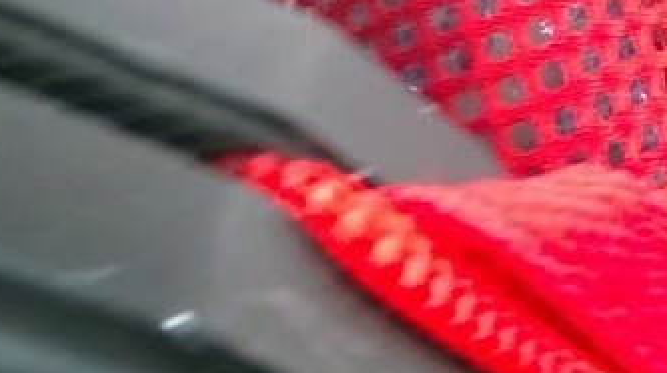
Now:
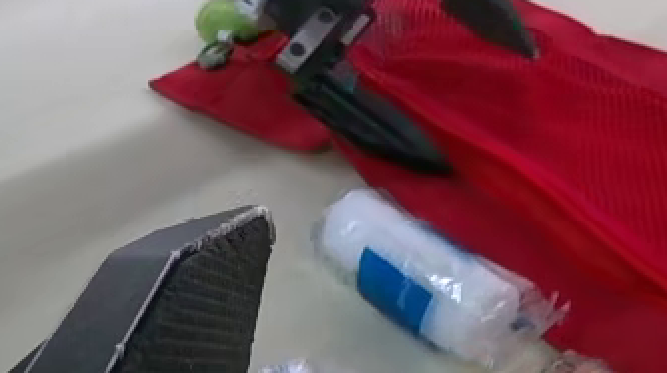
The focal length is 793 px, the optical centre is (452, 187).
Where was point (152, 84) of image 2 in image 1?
out of view
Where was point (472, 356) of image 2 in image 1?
out of view
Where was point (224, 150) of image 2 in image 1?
out of view
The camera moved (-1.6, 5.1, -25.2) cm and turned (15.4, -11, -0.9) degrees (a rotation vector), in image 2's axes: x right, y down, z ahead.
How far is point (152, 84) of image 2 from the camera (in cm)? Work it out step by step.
Match in image 1: out of view, so can't triangulate
Estimated depth ≈ 43.3 cm
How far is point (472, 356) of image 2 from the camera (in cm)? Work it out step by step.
Match in image 1: out of view, so can't triangulate
Estimated depth ≈ 27.4 cm
